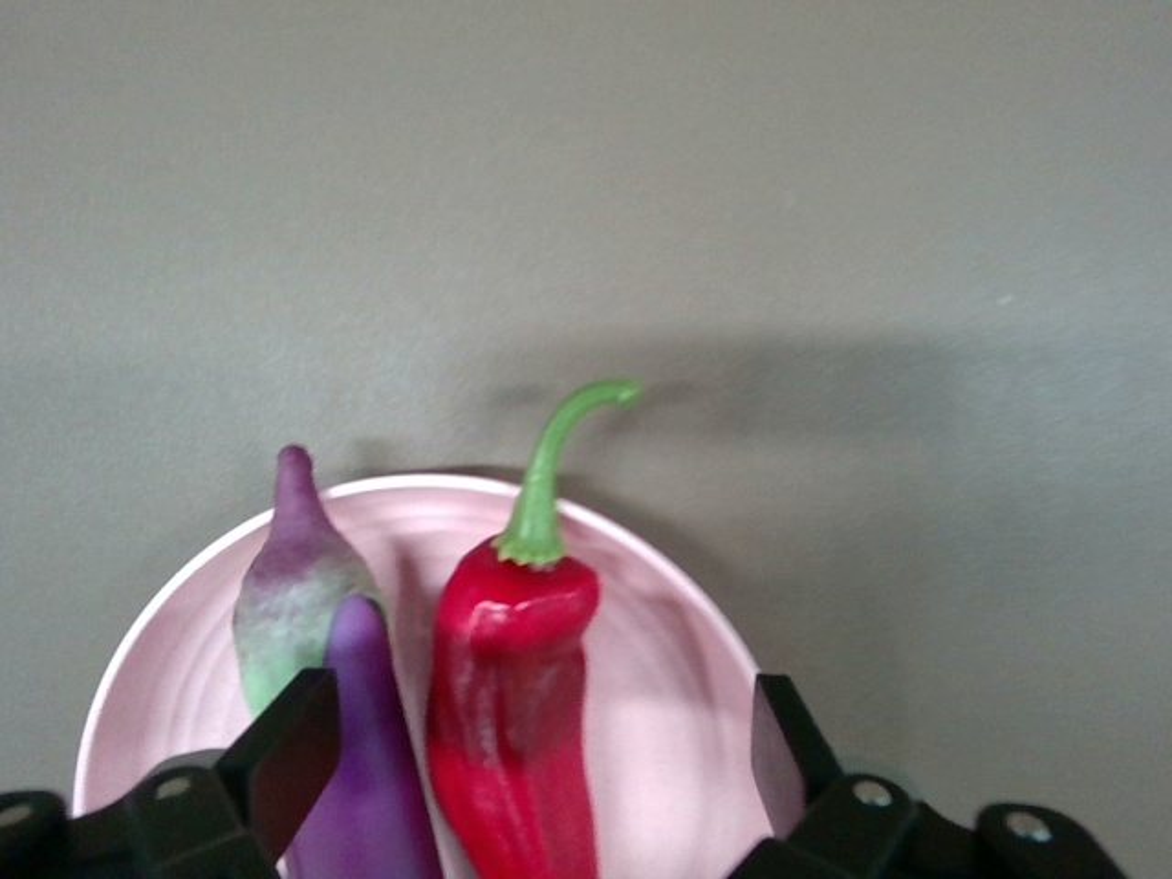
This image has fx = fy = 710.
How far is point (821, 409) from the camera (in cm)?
21.3
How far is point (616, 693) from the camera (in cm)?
21.1
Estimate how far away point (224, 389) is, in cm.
21.2
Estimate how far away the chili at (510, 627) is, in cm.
18.2
